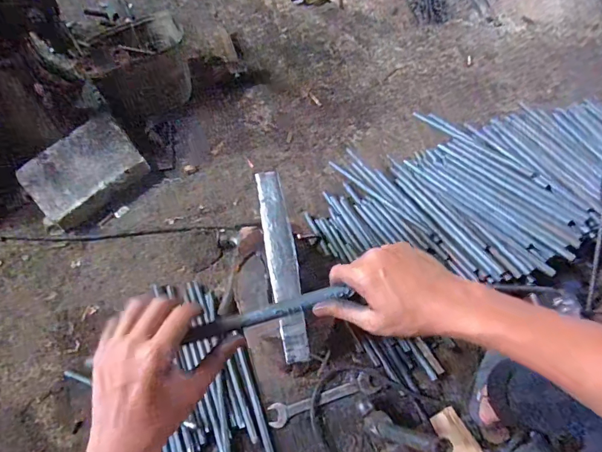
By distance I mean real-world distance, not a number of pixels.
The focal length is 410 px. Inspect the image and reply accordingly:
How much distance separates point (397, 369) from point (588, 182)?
0.575 meters

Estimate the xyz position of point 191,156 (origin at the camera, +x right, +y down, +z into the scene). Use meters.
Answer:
(-0.306, -0.196, 1.163)

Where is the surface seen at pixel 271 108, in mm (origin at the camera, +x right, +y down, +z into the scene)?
(-92, -362, 1277)

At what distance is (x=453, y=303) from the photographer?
348 mm

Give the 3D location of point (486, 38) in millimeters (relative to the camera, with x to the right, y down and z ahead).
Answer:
(632, -638, 1409)

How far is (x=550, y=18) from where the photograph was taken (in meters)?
1.450

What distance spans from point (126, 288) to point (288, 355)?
55.2 cm

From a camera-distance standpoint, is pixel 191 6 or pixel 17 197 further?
pixel 191 6

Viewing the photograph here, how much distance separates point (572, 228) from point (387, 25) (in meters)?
0.961

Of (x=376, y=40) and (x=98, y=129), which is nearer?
(x=98, y=129)

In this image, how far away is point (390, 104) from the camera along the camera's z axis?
50.20 inches

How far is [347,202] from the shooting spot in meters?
1.019

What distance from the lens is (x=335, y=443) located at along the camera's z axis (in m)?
0.806

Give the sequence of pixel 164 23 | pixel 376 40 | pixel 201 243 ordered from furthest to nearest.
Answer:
pixel 376 40
pixel 164 23
pixel 201 243

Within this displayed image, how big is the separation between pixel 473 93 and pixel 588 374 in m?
1.156

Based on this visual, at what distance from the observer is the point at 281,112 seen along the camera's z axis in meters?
1.271

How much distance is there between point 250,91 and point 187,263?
1.982 feet

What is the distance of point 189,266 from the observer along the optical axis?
1.007 meters

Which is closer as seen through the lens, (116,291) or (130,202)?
(116,291)

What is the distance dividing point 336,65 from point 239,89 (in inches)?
13.43

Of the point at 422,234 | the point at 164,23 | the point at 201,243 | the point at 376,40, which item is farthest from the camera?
the point at 376,40

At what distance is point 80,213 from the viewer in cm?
104.2

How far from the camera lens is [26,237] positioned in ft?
3.471
